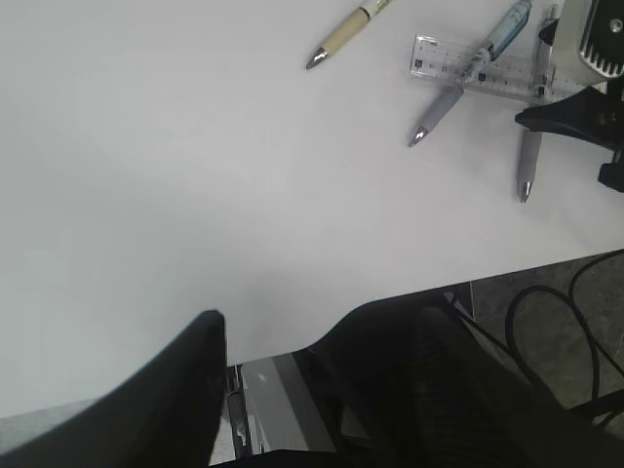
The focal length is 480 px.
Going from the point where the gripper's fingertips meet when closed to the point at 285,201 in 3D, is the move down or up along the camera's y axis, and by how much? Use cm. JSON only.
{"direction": "up", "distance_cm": 4.5}

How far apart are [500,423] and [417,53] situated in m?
0.320

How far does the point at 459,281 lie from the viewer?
37.6 cm

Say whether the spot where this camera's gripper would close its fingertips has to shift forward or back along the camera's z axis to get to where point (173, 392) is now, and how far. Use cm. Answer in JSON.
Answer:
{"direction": "back", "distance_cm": 3.9}

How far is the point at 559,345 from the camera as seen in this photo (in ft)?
4.524

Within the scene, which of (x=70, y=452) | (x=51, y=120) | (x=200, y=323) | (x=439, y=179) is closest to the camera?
(x=70, y=452)

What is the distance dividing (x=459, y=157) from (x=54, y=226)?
0.287m

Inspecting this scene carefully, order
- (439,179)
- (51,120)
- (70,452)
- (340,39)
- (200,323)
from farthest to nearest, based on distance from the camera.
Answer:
(439,179) → (340,39) → (51,120) → (200,323) → (70,452)

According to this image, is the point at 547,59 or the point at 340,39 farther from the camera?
the point at 547,59

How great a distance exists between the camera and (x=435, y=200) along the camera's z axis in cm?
36.5

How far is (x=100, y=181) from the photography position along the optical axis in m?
0.312

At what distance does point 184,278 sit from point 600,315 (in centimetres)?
147.2

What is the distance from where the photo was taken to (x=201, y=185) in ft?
1.068

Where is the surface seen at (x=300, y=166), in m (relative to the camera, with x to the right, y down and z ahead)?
(-0.008, -0.038, 0.339)

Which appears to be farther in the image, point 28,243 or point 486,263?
point 486,263

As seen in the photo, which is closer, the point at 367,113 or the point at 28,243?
the point at 28,243

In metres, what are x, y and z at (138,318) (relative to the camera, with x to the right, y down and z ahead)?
(-0.117, 0.067, 0.325)

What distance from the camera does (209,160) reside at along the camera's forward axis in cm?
32.5

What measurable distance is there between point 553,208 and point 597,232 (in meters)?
0.048

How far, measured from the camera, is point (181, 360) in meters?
0.092

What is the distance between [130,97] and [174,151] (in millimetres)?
43

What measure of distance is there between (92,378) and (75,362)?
1.6cm

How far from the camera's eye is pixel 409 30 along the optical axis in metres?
0.347

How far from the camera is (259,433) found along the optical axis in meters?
0.936

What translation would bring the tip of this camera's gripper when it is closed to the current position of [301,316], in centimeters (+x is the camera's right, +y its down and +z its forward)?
(-1.0, 3.9, 22.9)

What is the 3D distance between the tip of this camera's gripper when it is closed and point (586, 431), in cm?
6.3

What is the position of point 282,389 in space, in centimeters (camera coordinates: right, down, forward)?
(-5.2, 29.5, 83.5)
